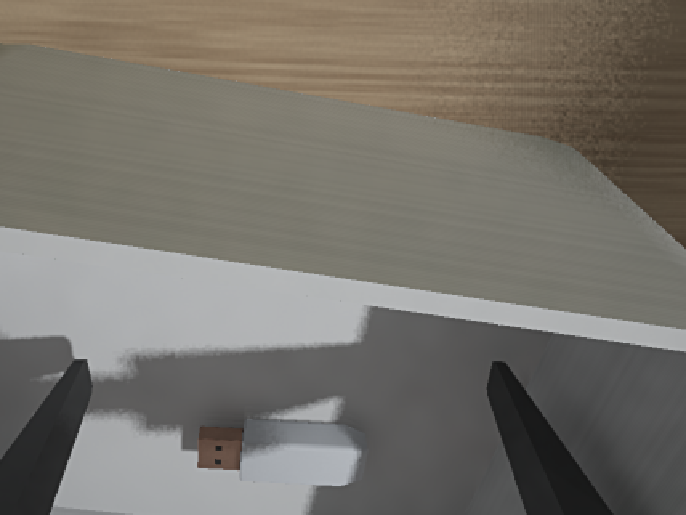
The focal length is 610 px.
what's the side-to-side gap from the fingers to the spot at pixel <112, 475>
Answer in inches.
Around 2.1in to the left.

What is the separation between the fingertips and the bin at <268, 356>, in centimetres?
1.1cm from the fingertips.

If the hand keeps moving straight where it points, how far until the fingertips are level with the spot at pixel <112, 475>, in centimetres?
0.7cm or so.

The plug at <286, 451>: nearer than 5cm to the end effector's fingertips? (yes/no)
Yes

